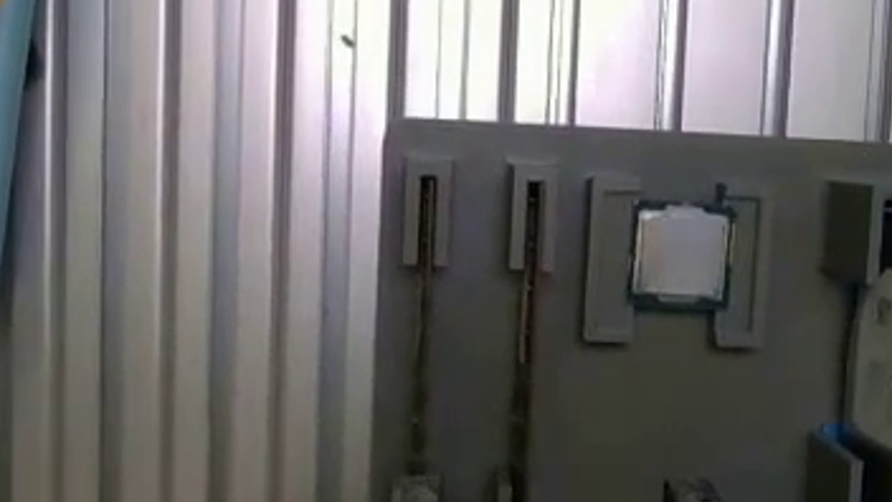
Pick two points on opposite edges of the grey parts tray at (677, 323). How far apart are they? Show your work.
Physical size ≈ 17.0 cm
Edges: (376, 384), (840, 407)
Size in pixels = sqrt((840 - 376)^2 + (407 - 384)^2) = 465 px
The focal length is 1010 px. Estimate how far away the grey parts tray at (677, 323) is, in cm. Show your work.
Distance from the camera = focal length * physical size / size in pixels = 1010 * 17.0 / 465 = 36.9 cm
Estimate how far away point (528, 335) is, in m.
0.36
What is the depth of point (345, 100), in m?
0.36
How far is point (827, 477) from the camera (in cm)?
35.2
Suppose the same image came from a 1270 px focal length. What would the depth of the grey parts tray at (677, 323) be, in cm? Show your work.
Distance from the camera = focal length * physical size / size in pixels = 1270 * 17.0 / 465 = 46.4 cm
